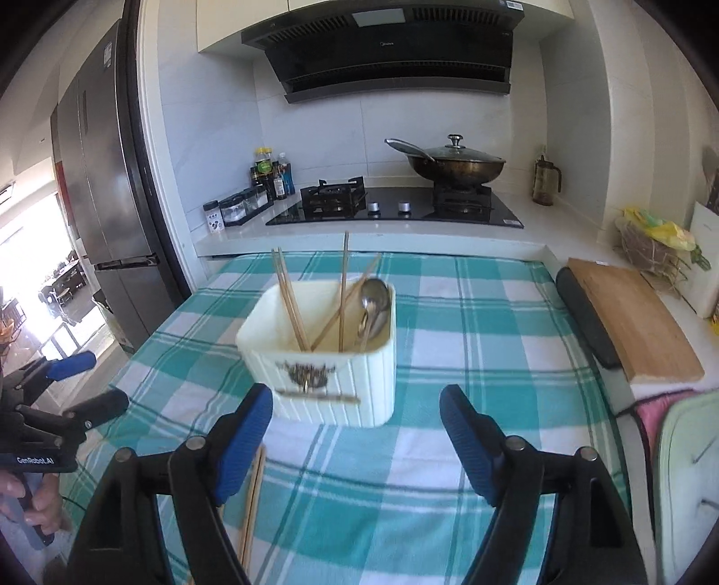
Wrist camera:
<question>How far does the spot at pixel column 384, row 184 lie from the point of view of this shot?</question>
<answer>109.4 centimetres</answer>
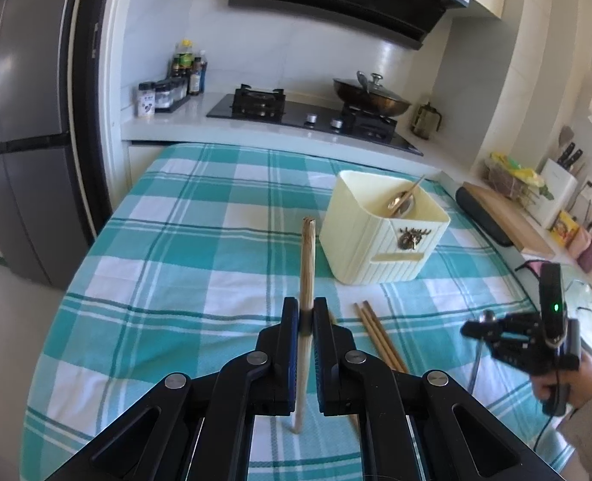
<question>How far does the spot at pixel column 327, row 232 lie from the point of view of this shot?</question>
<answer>41.6 centimetres</answer>
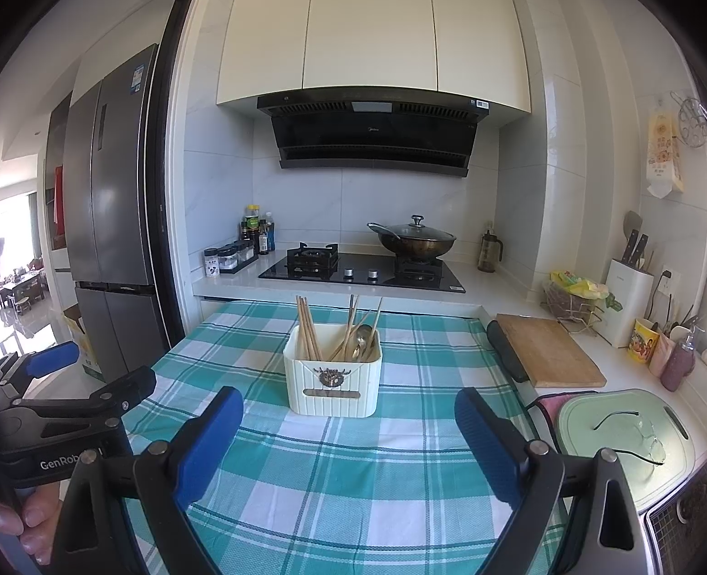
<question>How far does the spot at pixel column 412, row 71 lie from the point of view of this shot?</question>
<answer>78.5 centimetres</answer>
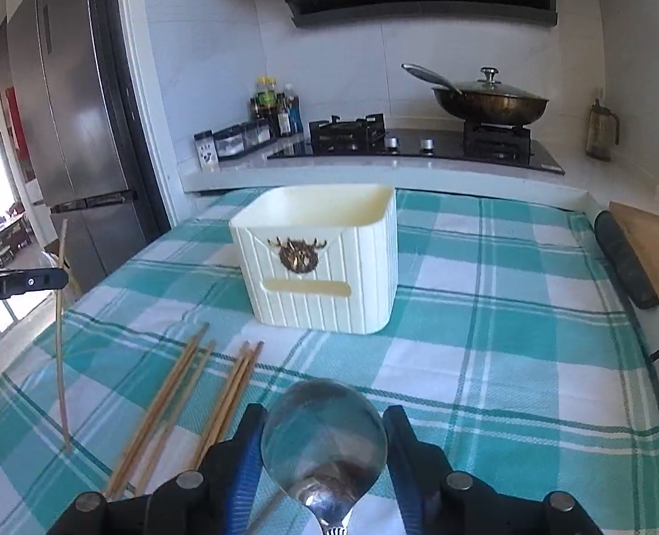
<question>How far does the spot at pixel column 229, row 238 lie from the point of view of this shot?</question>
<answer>64.5 centimetres</answer>
